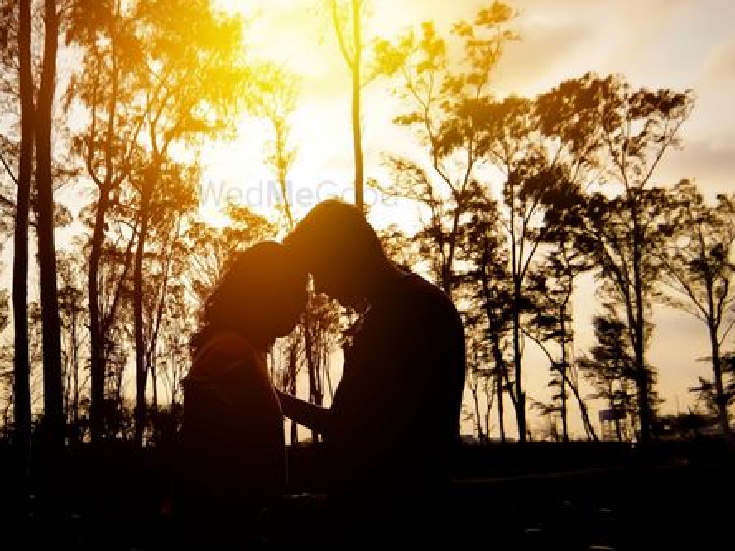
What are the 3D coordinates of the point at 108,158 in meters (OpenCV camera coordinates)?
(-8.22, -3.70, 17.91)

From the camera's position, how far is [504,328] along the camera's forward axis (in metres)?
28.1

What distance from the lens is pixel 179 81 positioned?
17799mm

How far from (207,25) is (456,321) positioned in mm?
17781

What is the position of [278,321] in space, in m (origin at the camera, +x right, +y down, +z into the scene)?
(-0.44, 0.21, 2.91)

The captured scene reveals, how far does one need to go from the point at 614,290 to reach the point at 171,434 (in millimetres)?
29778

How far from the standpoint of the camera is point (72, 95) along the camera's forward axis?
16.8 m

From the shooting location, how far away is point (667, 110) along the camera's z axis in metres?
25.5

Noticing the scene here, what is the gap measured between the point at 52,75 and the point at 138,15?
19.6ft

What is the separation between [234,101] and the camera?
1910 centimetres

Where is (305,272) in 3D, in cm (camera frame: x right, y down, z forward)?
(-30, -2, 284)

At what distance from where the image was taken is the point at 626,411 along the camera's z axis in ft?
134

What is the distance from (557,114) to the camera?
81.3ft

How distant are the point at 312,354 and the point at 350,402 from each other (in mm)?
21773

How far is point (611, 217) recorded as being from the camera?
91.9ft

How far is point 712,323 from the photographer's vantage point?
32063mm

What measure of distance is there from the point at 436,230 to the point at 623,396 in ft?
73.7

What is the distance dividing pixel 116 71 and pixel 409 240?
13.7 m
